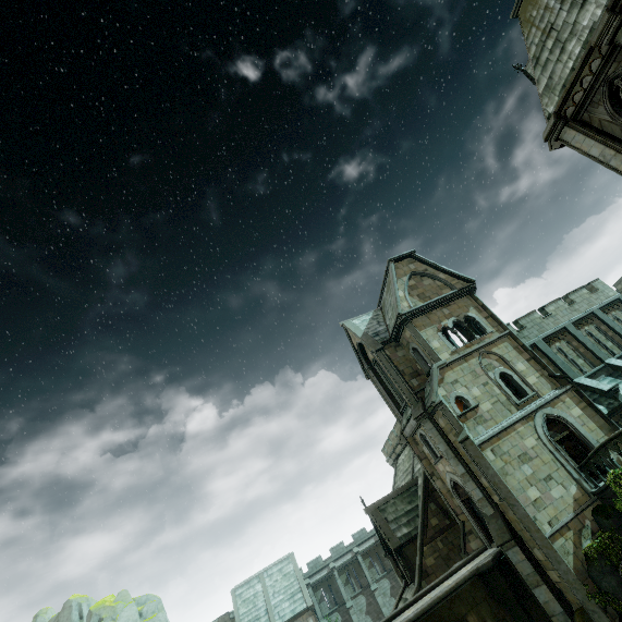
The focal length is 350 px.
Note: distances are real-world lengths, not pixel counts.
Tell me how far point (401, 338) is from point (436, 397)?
5.74 m

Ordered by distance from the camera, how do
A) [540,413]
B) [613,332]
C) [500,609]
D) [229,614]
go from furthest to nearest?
[229,614], [613,332], [540,413], [500,609]

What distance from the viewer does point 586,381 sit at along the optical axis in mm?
22031

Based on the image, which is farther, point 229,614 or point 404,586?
point 229,614

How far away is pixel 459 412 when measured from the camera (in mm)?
18980

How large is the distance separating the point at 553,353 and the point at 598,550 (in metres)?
13.0

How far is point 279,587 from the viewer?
43.2 m

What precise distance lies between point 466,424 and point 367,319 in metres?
11.3

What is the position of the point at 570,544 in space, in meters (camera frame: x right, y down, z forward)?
(11.60, 10.41, 14.98)

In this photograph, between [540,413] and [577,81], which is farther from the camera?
[540,413]

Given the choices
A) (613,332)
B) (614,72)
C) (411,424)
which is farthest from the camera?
(613,332)

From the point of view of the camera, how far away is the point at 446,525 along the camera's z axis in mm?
24129

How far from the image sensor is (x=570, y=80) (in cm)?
1352

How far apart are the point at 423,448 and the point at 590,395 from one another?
36.6 feet

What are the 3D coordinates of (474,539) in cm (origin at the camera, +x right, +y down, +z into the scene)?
(978, 1363, 2024)

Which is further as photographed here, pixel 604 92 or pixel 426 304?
pixel 426 304

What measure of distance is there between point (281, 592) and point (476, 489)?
121 ft

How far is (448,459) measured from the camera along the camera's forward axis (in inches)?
772

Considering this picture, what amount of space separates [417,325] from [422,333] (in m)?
0.71

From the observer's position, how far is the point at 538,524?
15.5 m

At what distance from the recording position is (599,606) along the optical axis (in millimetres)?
13497

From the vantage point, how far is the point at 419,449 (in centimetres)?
2330

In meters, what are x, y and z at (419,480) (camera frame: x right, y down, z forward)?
(8.74, 13.53, 27.26)
